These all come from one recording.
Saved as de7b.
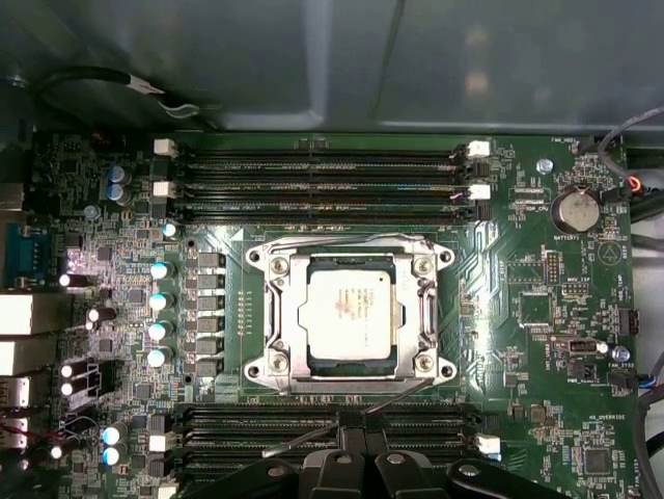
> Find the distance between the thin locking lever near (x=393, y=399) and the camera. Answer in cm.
19.8
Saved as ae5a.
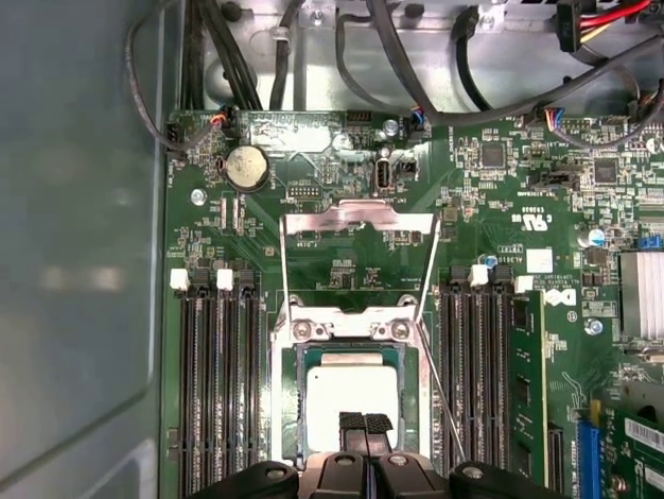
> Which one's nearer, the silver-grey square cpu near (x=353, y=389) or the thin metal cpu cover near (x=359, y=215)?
thin metal cpu cover
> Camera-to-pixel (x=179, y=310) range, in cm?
19.9
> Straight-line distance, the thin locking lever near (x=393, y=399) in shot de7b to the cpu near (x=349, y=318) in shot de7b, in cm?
4.6
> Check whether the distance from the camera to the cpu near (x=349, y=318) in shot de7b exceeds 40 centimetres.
Nope.
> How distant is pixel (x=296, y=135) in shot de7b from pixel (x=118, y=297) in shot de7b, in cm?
11.9
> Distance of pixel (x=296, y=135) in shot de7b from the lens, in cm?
20.8
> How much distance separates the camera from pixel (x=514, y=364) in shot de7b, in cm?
20.2
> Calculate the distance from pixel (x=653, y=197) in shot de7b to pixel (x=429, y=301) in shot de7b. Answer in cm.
13.7
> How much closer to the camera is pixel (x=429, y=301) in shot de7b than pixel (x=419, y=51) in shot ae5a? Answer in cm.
3.2
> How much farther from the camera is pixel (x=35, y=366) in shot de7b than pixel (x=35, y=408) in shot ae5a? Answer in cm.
6.9
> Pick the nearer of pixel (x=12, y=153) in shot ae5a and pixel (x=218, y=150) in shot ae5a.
pixel (x=12, y=153) in shot ae5a
